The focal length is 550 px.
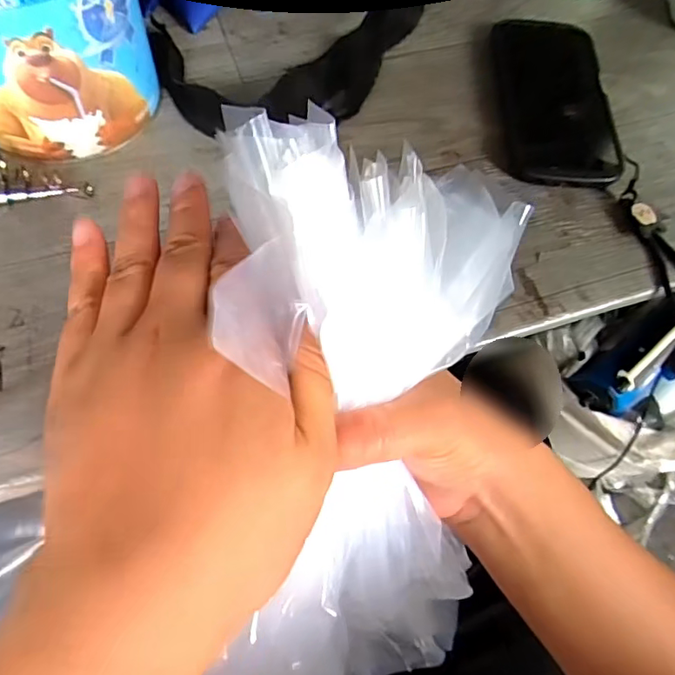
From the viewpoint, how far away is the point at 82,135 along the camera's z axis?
0.351m

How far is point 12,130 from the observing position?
340mm

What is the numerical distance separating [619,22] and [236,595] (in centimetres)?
54.5

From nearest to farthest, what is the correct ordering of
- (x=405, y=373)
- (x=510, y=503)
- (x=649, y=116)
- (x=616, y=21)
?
(x=405, y=373) < (x=510, y=503) < (x=649, y=116) < (x=616, y=21)

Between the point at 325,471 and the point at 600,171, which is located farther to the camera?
the point at 600,171

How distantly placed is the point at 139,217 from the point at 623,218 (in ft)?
1.038

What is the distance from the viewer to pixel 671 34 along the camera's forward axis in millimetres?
478

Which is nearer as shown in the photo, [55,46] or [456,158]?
[55,46]

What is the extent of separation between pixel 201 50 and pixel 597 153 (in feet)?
0.992

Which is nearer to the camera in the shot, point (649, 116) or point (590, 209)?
point (590, 209)

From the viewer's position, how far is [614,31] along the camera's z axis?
46.9 cm

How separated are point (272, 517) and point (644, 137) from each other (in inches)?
16.33

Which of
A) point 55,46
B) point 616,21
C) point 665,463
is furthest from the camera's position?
point 665,463

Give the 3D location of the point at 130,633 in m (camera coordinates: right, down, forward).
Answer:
(-0.049, 0.070, 0.129)

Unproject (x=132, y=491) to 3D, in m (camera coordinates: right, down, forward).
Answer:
(-0.053, 0.040, 0.143)

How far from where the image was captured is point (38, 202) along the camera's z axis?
0.340 m

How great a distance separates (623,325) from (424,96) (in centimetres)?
51.3

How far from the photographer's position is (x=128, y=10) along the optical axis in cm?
32.4

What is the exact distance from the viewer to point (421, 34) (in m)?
0.446

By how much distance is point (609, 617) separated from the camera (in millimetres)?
242

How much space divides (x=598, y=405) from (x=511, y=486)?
0.560m

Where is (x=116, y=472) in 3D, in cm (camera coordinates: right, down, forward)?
(-5.9, 3.6, 14.6)

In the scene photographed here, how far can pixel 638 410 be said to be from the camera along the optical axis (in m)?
0.737
